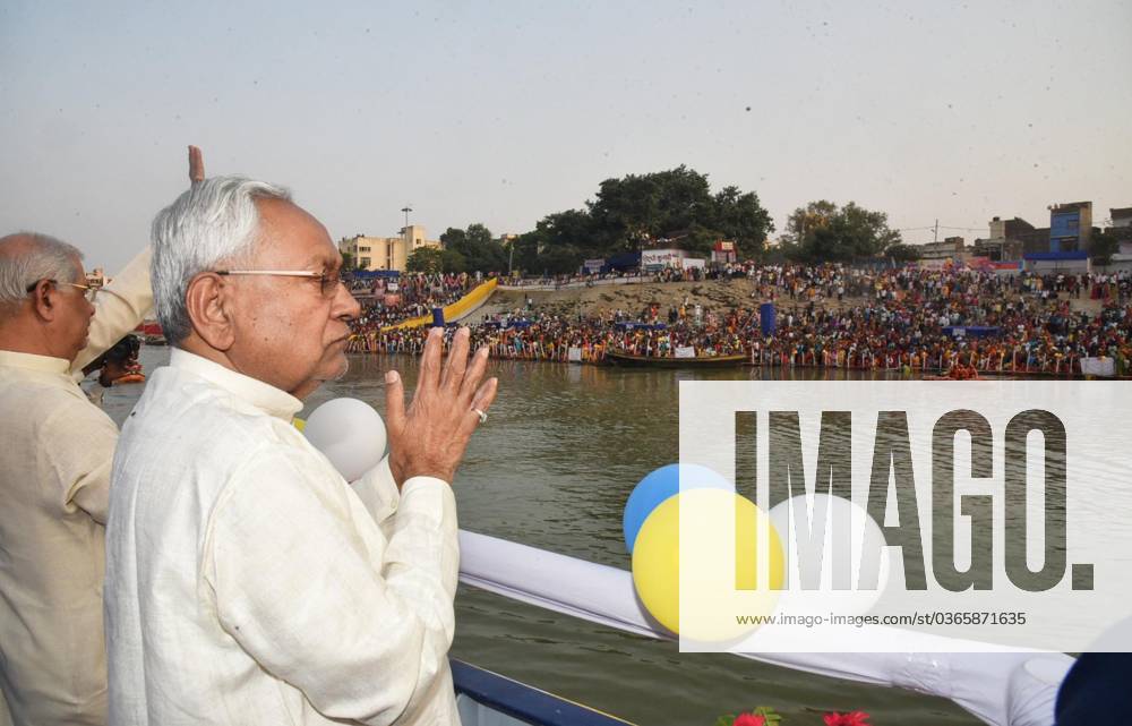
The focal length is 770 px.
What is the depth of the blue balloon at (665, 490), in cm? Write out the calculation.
Opposite edges: (626, 549), (730, 483)
Real span: about 32.4 cm
Apparent span = sqrt((730 - 626)^2 + (549 - 483)^2) = 123 px
Depth = focal length * real span / apparent span = 770 * 32.4 / 123 = 202.8 cm
